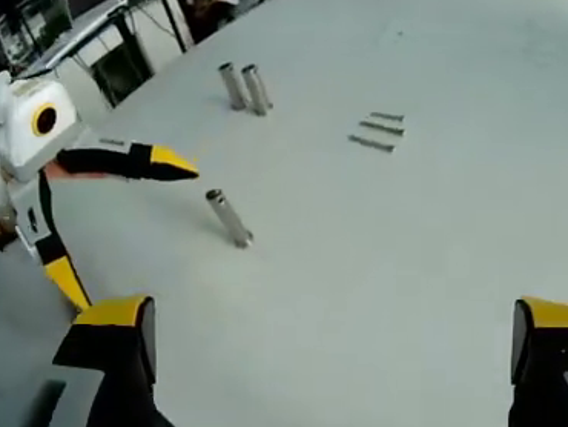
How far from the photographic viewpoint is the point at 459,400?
15.8cm

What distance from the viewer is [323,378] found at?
7.75 inches

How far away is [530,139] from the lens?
0.254m

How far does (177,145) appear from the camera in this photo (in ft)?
1.391

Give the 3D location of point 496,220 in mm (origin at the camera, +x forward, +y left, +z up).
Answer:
(222, -169, -12)

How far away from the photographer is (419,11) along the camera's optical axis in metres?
0.508

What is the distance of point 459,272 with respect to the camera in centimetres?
21.0

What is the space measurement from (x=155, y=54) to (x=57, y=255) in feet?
7.381

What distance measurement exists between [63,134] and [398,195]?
295mm

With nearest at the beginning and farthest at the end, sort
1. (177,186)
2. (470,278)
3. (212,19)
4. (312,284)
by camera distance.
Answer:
(470,278) → (312,284) → (177,186) → (212,19)

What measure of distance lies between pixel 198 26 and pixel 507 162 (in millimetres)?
2489

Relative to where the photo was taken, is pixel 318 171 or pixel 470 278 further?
pixel 318 171

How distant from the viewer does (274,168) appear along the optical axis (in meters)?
0.337

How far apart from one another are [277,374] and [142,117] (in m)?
0.485

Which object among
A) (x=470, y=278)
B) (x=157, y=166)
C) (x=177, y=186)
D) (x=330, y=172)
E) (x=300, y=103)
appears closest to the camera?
(x=470, y=278)

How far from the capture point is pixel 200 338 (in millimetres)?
240

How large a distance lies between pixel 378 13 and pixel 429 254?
0.547 m

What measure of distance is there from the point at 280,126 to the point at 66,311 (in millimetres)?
342

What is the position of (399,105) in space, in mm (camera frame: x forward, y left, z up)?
(344, -134, 123)

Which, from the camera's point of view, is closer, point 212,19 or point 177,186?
point 177,186

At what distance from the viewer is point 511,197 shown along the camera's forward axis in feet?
0.747

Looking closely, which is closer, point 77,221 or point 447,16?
point 77,221

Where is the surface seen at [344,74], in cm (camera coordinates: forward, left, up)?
(42.0, -8.4, 19.4)
